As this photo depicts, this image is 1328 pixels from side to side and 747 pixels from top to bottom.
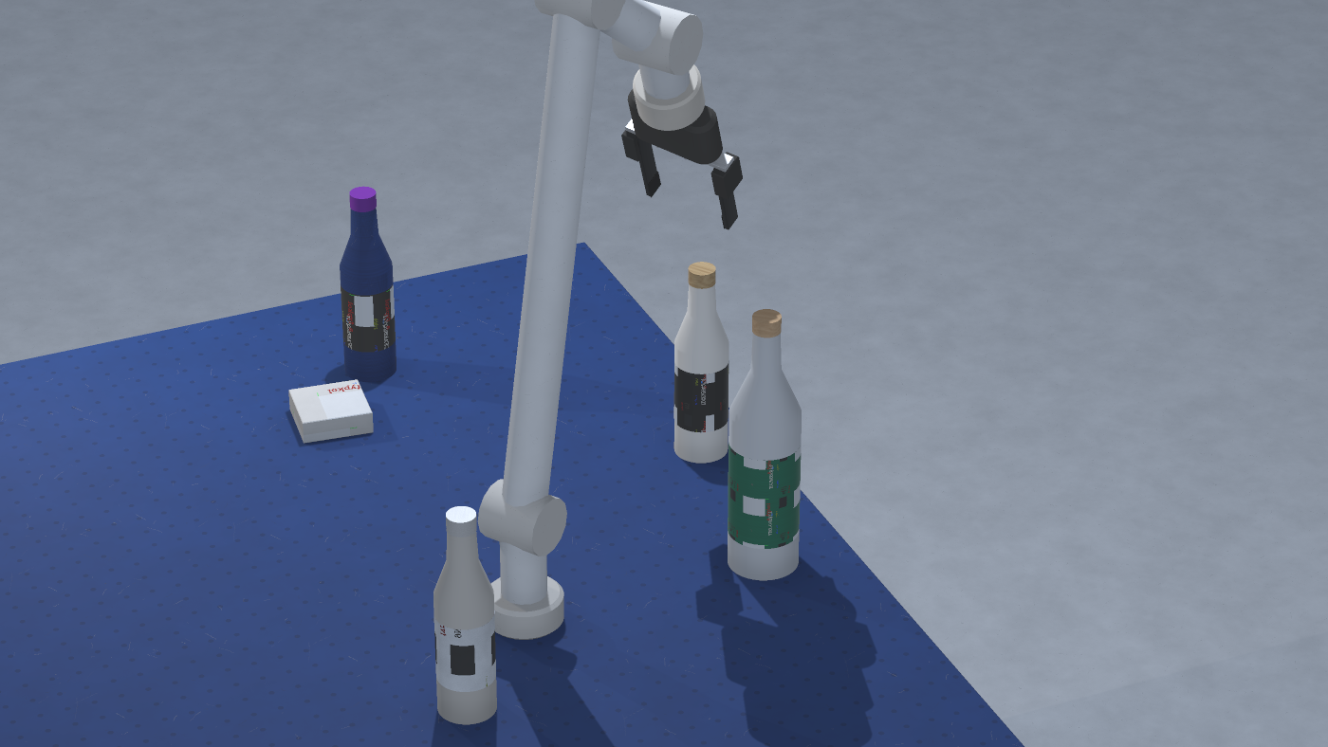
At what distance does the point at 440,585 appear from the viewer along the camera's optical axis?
147.02 inches

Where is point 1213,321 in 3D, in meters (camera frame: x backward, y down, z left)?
(-6.018, -0.082, -0.871)

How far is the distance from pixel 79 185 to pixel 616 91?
0.97 metres

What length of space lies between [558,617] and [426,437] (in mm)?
412

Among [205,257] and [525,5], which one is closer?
[205,257]

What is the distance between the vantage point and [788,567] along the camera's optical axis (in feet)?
13.20

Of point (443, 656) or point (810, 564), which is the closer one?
point (443, 656)

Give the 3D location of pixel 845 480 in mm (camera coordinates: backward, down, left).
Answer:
(-5616, 158, -269)

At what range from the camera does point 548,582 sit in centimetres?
395.2

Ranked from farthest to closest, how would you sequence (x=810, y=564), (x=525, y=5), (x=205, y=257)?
1. (x=525, y=5)
2. (x=205, y=257)
3. (x=810, y=564)

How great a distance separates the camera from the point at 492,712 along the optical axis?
380.8 cm

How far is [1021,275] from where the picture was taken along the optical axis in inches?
242.01

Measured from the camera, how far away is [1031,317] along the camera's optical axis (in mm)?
6031

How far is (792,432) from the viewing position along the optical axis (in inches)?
155.05

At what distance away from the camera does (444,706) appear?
3797 millimetres

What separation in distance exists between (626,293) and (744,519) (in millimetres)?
626

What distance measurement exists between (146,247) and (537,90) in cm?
84.9
